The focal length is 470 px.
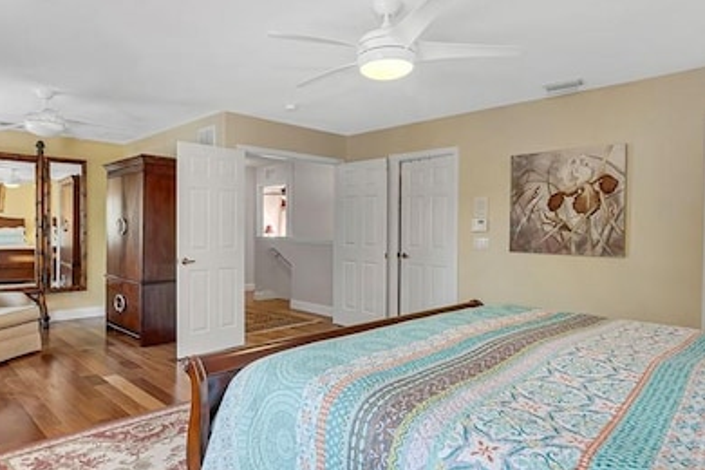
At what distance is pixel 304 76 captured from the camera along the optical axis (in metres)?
3.91

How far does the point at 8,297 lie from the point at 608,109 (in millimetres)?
5857

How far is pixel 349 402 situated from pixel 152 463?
1762 mm

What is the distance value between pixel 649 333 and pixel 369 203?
13.0 ft

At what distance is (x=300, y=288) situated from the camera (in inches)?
305

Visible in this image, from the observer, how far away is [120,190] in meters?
5.25

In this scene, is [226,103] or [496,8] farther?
[226,103]

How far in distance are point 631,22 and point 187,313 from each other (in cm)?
406

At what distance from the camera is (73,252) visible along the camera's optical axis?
19.3 ft

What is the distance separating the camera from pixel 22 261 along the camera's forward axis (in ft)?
17.7

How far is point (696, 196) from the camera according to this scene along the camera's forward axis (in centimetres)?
399

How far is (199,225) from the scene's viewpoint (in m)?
4.54

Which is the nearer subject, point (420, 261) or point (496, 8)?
point (496, 8)

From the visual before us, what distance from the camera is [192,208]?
14.7ft

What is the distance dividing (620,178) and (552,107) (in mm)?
881

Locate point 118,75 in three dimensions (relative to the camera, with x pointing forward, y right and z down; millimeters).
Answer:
(3748, -1938, -1306)

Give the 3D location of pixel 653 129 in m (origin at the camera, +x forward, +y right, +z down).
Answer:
(4.19, 2.37, -0.83)

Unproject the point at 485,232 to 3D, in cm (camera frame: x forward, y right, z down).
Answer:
(503, 131, -1)

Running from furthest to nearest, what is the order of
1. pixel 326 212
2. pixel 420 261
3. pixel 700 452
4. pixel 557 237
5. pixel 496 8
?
pixel 326 212 → pixel 420 261 → pixel 557 237 → pixel 496 8 → pixel 700 452

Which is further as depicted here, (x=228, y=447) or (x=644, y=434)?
(x=228, y=447)

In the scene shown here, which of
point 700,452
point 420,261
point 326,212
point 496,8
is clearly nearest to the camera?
point 700,452

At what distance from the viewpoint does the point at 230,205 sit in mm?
4839

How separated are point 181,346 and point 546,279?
352 centimetres
